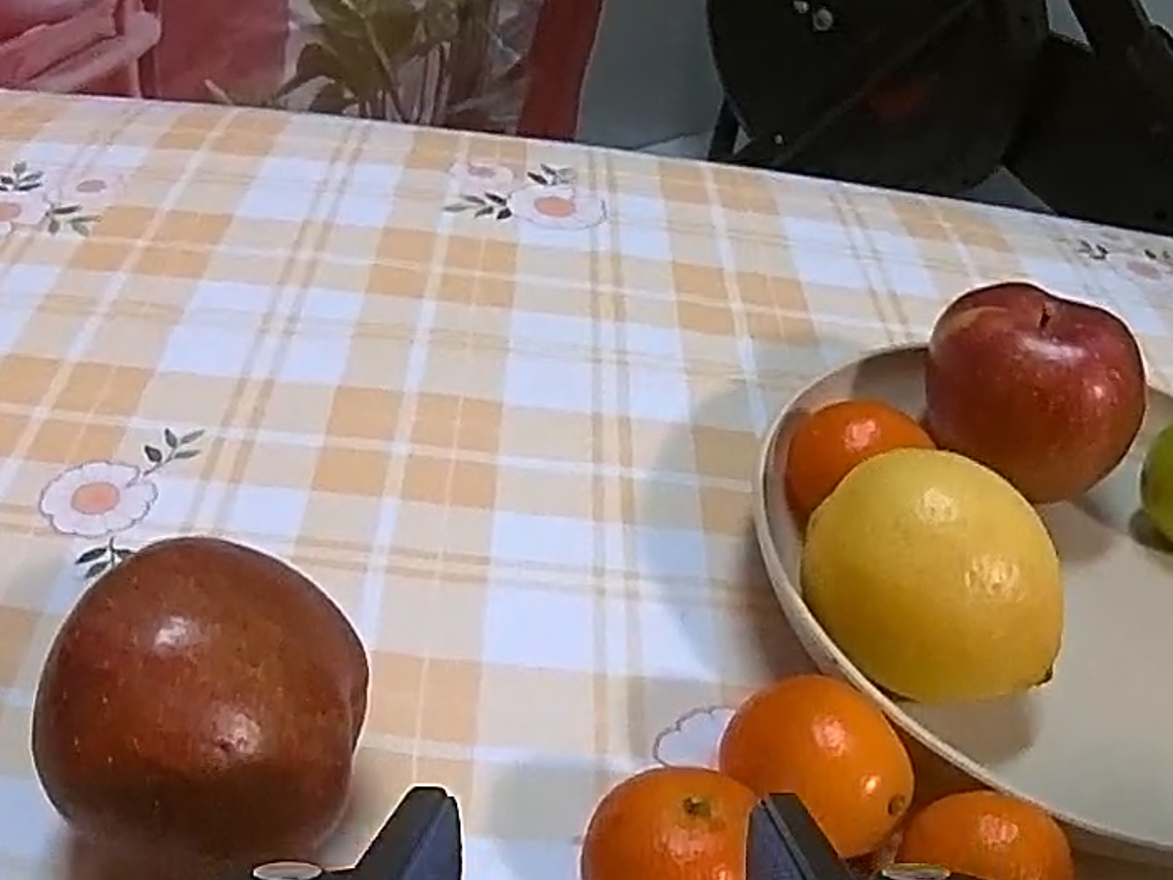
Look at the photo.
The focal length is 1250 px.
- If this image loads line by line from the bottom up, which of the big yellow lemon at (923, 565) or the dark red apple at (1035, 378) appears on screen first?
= the big yellow lemon
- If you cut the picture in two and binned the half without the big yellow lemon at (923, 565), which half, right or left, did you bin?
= left
